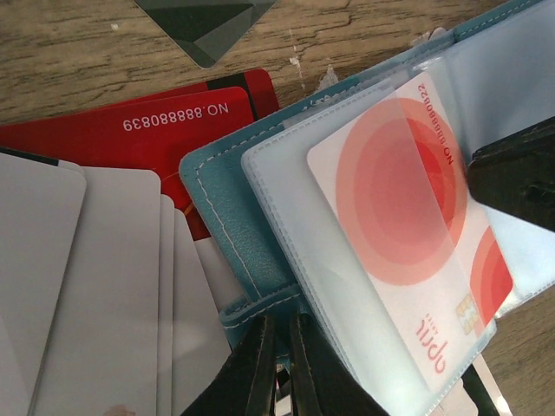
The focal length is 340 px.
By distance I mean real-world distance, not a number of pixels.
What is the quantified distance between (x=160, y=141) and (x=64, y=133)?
2.2 centimetres

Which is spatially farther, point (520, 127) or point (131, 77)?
point (520, 127)

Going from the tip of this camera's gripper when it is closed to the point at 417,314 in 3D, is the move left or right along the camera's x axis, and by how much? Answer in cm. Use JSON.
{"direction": "right", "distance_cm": 4.0}

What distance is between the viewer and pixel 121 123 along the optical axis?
0.277ft

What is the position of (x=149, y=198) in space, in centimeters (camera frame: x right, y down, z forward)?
(-3.3, -0.3, 8.5)

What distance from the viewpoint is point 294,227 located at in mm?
84

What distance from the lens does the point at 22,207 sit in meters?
0.08

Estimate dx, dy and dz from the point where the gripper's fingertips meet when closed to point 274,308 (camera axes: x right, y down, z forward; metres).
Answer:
(-0.002, -0.009, -0.005)

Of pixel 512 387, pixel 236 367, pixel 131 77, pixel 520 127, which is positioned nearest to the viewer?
pixel 236 367

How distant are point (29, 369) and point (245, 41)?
99 millimetres

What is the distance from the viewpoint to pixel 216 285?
0.303 ft

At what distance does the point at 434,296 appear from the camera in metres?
0.10

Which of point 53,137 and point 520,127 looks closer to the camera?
point 53,137

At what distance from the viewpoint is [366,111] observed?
9.1 centimetres

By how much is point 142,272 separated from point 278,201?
0.128ft

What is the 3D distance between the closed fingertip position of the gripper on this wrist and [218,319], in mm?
18

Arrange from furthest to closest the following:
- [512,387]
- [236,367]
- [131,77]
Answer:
1. [512,387]
2. [131,77]
3. [236,367]

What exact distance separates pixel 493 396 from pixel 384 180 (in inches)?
4.38

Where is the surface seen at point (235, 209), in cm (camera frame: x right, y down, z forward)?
(-1.2, 0.0, 8.7)

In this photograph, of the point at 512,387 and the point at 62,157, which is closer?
the point at 62,157

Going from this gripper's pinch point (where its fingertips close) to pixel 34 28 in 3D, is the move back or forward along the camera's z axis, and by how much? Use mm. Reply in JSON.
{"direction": "back", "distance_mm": 17}

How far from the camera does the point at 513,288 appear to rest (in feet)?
0.40

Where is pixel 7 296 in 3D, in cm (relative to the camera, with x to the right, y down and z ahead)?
(-6.3, 2.0, 7.7)

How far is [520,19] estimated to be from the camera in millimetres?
106

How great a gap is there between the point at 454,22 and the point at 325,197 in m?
0.09

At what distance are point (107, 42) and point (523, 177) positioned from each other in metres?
0.12

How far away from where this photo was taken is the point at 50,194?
3.08 inches
